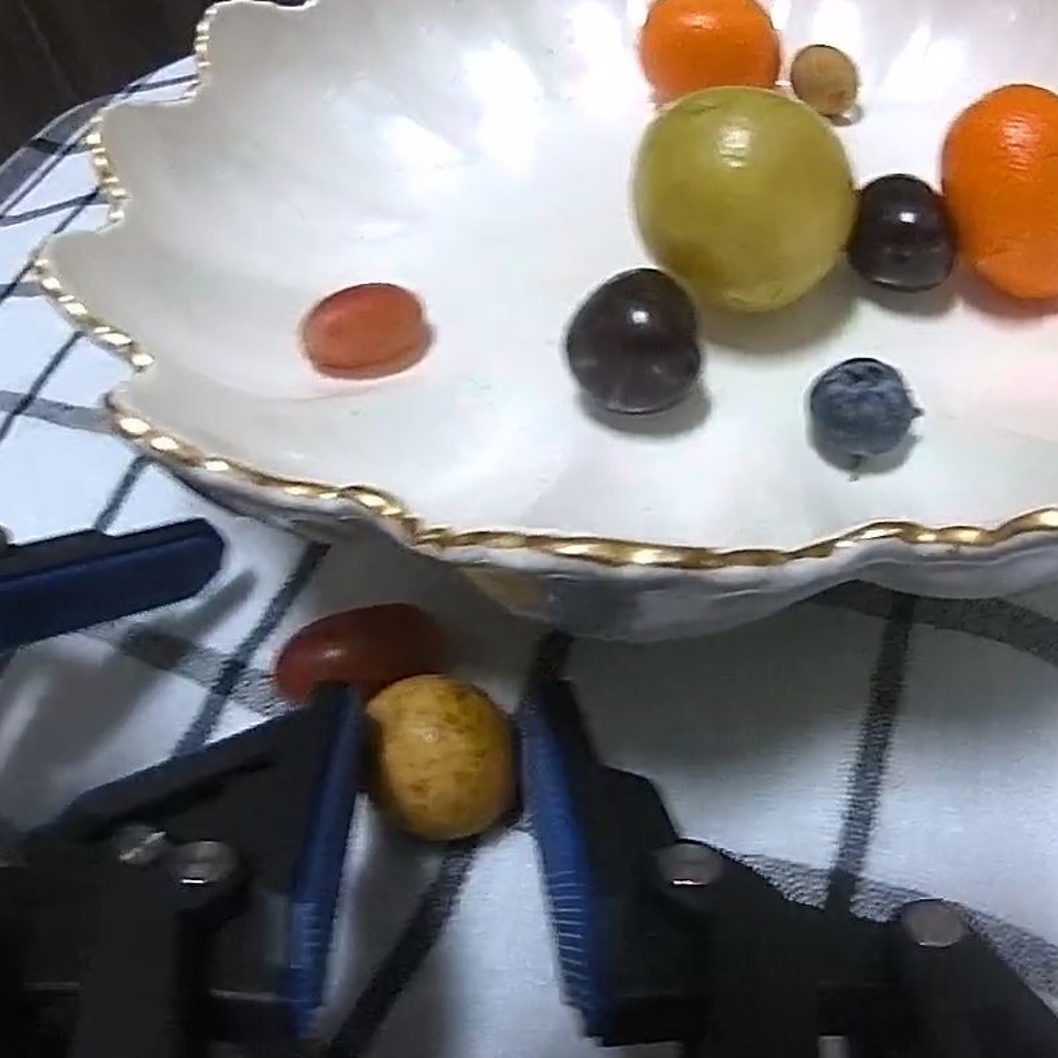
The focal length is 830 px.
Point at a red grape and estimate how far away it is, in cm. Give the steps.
Pixel: (364, 648)
Endpoints: (274, 685), (437, 625)
Size in the image = sqrt((437 - 274)**2 + (685 - 625)**2) = 174 px
Physical size ~ 3.0 cm
Distance from the camera = focal length * physical size / size in the image = 830 * 3.0 / 174 = 14.3 cm
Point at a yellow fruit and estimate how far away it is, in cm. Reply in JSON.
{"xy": [438, 758], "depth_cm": 11.6}
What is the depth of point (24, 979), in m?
0.063
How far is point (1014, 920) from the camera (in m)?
0.090
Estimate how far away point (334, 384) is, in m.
0.182
